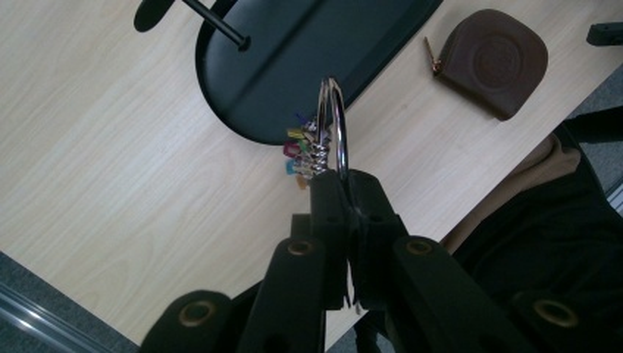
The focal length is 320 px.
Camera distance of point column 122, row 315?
Approximately 35.4 cm.
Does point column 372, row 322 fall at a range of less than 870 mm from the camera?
Yes
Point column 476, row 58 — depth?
Depth: 32.5 cm.
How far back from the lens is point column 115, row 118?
I'd say 31.7 cm.
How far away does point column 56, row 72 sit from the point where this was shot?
Its depth is about 30.3 cm.
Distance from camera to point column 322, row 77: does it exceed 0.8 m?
No
